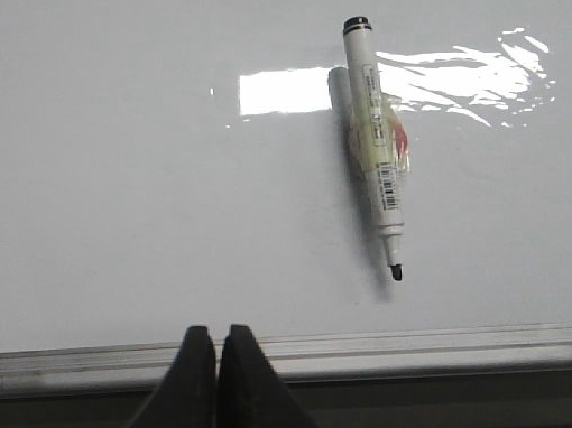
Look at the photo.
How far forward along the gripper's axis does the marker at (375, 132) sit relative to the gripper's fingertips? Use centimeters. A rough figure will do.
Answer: The axial distance from the jaws to the marker at (375, 132) is 17 centimeters.
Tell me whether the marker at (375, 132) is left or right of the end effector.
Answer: The side of the gripper that the marker at (375, 132) is on is the right.
